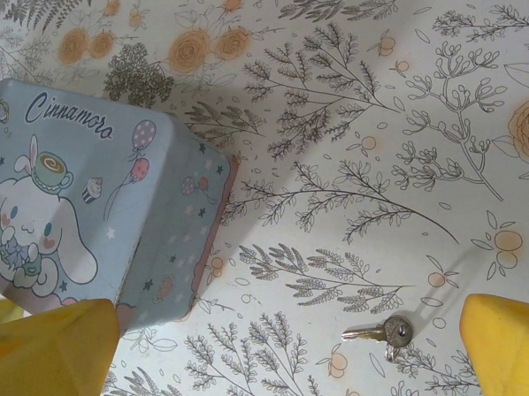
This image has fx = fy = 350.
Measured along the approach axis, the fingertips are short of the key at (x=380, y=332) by seven centimetres.
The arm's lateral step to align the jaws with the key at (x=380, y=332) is five centimetres right.
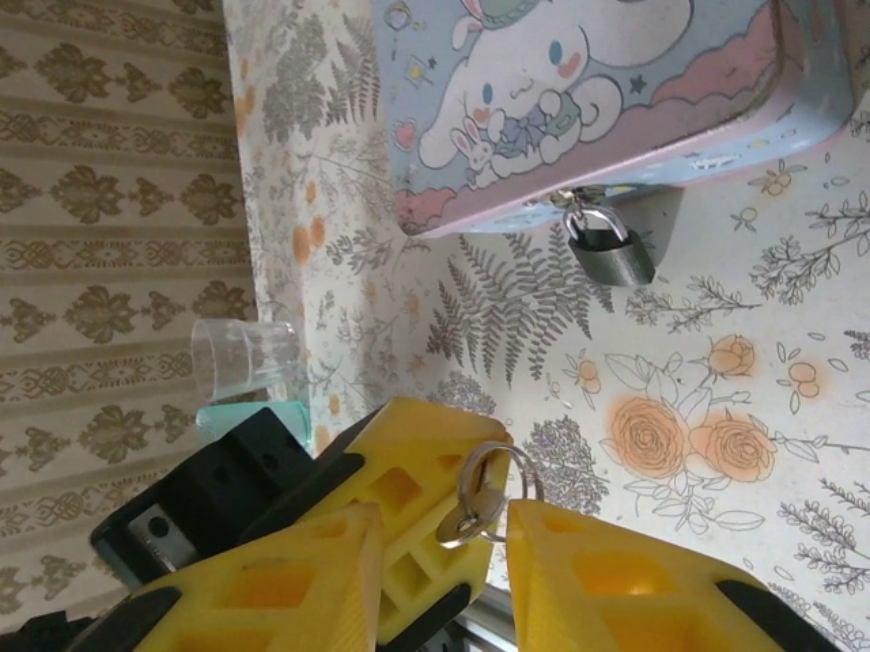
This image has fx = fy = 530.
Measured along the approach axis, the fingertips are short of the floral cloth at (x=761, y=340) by twelve centimetres.
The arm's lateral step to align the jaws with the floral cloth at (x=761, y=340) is thirteen centimetres right.
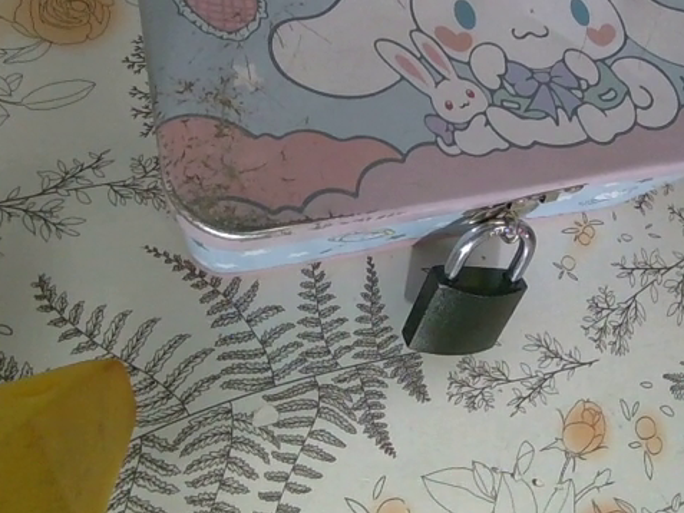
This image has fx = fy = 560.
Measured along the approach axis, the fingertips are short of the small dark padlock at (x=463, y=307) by six centimetres.
